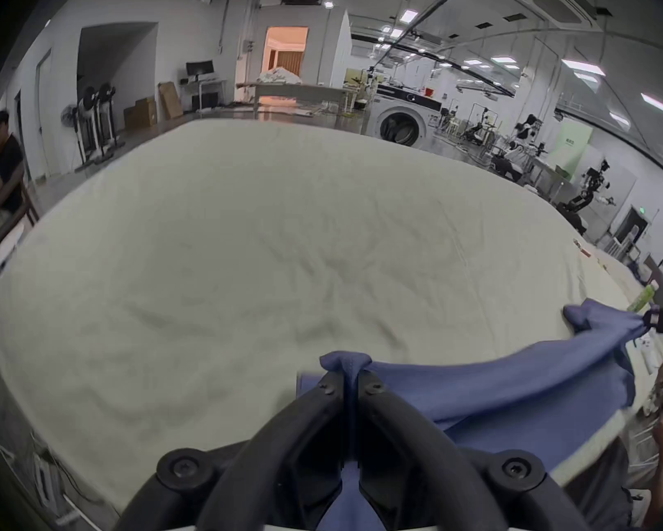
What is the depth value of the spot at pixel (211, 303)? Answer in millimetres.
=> about 233 millimetres
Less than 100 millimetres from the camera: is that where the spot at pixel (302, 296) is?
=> nope
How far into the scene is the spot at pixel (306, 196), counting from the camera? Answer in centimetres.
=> about 42.3 centimetres
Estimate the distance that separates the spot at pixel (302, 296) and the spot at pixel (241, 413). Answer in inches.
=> about 5.5 inches
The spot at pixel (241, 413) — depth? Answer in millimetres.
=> about 163 millimetres
